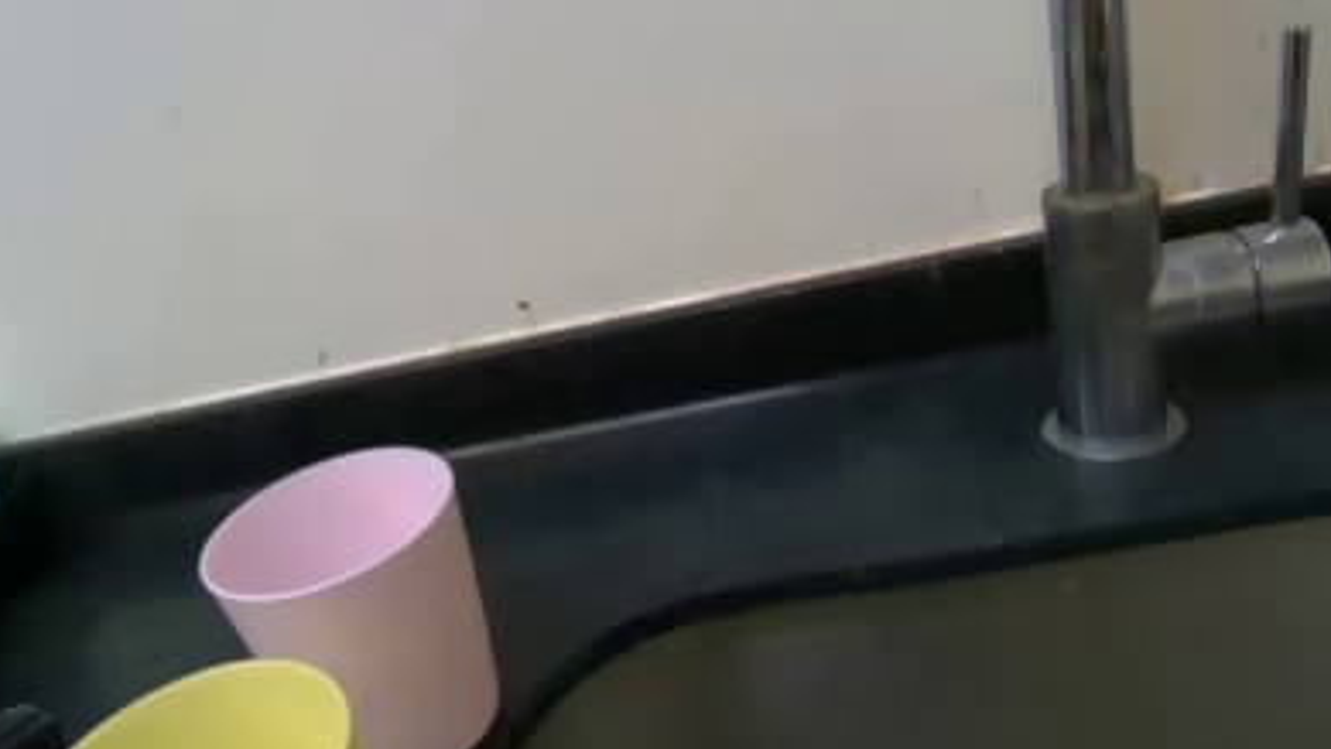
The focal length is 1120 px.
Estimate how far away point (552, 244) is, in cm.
48.4
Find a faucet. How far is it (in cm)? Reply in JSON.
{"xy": [1141, 288], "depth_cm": 36.6}
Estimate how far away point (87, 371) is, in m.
0.525
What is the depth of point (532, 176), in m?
0.472
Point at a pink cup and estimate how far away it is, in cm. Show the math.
Pixel: (333, 586)
Endpoints: (253, 646), (476, 596)
Size in pixels = √((476 - 253)² + (646 - 596)²) = 229 px
Actual size ≈ 6.3 cm
Distance from the camera = focal length · actual size / size in pixels = 1120 · 6.3 / 229 = 30.8 cm
